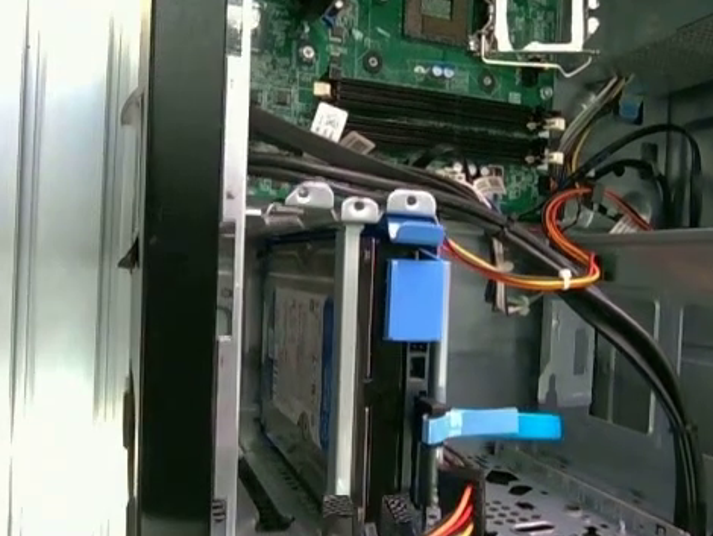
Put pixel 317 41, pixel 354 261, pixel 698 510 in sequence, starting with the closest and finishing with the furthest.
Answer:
pixel 354 261
pixel 698 510
pixel 317 41

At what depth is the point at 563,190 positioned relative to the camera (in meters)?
0.354

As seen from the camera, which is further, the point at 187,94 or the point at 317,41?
the point at 317,41

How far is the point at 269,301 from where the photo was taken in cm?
31.4

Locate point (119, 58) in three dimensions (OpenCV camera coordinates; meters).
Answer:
(-0.123, -0.109, 0.308)

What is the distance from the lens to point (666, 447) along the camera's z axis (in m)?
0.298

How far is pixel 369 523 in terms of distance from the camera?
0.194 metres

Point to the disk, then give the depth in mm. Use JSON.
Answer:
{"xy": [298, 351], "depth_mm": 265}

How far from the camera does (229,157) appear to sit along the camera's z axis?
163 mm

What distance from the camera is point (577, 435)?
35.9cm

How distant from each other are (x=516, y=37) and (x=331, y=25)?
4.74 inches

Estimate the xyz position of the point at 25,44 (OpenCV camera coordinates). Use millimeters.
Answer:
(-165, -111, 292)

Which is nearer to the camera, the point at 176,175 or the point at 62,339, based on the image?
the point at 176,175

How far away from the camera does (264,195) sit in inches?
11.87

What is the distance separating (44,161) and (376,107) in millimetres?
176

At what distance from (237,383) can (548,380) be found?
22.4 cm

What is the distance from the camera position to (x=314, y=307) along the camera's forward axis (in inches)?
9.60

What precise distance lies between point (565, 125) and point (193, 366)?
12.83 inches
